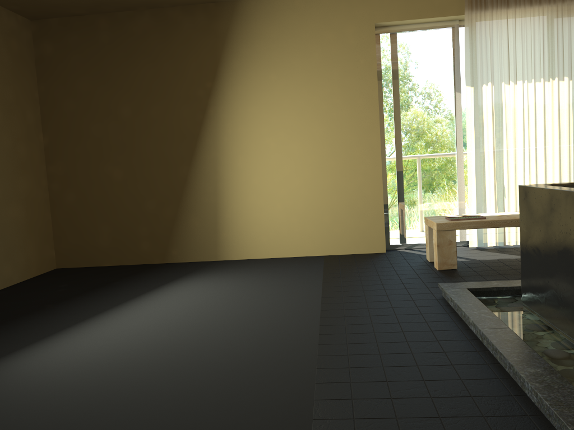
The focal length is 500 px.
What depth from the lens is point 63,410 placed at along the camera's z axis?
2.06 m

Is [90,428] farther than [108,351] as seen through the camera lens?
No

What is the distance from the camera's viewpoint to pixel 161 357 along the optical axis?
8.48 feet

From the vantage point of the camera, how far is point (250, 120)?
5130 millimetres

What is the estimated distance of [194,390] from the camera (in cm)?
217

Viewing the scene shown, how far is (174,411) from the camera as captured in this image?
1989mm

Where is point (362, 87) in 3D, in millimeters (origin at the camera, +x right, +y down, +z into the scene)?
(765, -1214, 5005)

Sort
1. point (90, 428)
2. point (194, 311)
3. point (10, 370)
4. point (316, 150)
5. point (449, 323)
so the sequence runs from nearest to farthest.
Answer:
point (90, 428), point (10, 370), point (449, 323), point (194, 311), point (316, 150)

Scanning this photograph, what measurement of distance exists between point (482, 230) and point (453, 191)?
496 millimetres

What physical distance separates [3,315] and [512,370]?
339cm

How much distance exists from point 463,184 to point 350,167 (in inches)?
47.2

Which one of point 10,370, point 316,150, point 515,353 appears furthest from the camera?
point 316,150

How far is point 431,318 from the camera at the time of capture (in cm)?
292

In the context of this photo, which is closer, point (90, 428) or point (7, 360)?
point (90, 428)

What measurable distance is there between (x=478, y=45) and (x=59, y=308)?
441 cm

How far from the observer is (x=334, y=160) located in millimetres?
5091

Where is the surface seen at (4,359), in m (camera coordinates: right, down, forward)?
(-1.54, 0.83, 2.70)

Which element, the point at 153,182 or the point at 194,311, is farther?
the point at 153,182

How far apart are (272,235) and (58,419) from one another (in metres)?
3.36

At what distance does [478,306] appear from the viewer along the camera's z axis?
2.83 meters

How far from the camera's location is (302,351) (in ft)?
8.34

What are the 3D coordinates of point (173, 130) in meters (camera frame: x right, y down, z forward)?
(-1.19, -0.81, 5.21)

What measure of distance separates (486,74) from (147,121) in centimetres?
346
